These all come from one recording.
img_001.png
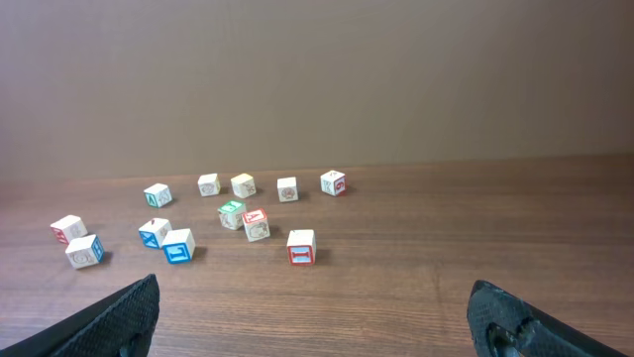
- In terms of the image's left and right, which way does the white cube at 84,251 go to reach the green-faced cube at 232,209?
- right
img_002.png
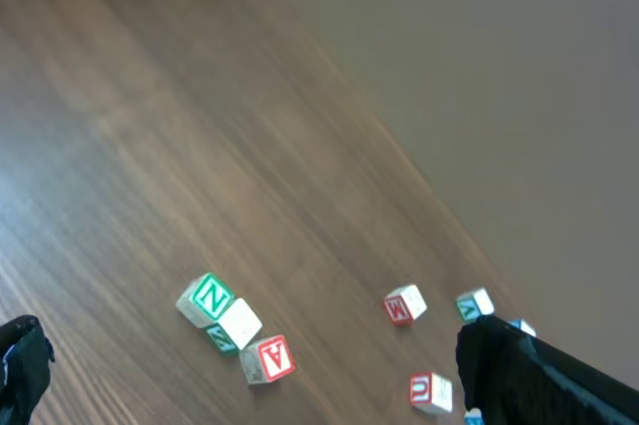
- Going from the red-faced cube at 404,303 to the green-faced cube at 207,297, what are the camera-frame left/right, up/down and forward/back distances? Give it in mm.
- left by 196 millimeters, up by 39 millimeters, back by 126 millimeters
